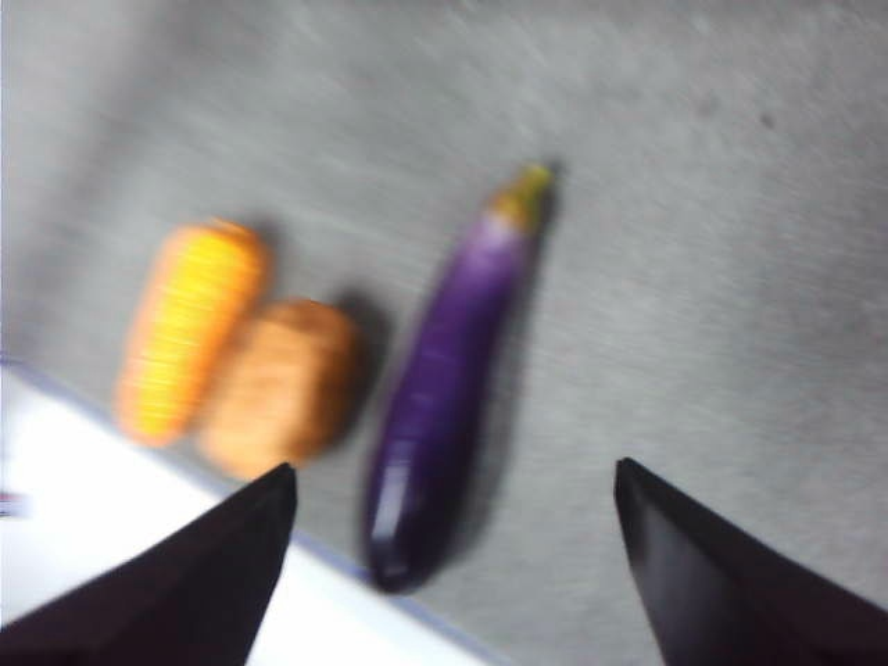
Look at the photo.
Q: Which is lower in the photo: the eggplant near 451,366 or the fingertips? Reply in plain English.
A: In the photo, the fingertips appear lower than the eggplant near 451,366.
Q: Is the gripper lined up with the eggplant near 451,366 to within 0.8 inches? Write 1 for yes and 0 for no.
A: 0
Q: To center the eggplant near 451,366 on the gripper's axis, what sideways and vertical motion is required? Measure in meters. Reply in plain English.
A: To center the eggplant near 451,366 on the tool axis, the gripper moves 0.002 meters to the left and 0.042 meters down.
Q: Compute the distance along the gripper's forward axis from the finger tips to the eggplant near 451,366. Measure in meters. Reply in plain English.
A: To be level with the eggplant near 451,366, the gripper must still advance 0.147 meters.
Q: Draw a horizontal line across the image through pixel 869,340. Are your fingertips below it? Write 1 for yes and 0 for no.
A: 1.
